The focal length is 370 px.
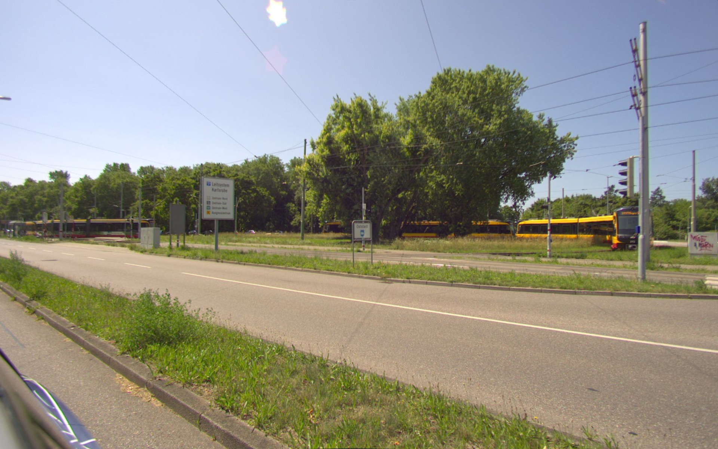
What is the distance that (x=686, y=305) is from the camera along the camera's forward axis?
25.5ft

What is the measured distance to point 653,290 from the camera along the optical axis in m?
9.08

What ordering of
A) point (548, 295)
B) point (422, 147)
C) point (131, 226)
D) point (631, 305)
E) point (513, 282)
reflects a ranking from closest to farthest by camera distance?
point (631, 305) → point (548, 295) → point (513, 282) → point (422, 147) → point (131, 226)

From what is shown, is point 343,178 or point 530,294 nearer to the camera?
point 530,294

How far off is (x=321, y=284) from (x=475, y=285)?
447 centimetres

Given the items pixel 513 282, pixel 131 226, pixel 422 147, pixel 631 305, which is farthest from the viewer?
pixel 131 226

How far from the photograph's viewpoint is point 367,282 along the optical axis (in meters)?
12.1

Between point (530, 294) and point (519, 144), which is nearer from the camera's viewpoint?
point (530, 294)

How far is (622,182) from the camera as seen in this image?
10.4 meters

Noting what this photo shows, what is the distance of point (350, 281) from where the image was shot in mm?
12249

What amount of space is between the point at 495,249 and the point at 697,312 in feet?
64.8

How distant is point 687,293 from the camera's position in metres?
8.79

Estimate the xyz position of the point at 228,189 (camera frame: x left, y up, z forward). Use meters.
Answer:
(7.51, 1.99, 22.47)

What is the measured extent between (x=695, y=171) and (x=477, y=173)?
56.9ft

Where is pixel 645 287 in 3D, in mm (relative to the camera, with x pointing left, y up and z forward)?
(-7212, -1546, 9204)

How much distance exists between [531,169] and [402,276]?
2940 centimetres

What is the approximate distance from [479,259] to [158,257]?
19326 mm

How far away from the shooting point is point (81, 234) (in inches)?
2659

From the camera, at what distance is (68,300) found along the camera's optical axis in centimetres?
725

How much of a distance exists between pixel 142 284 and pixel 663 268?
19206mm

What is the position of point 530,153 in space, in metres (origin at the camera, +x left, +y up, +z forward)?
(-16.76, 6.38, 35.25)

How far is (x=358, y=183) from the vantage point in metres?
35.9

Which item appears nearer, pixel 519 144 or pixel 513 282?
pixel 513 282
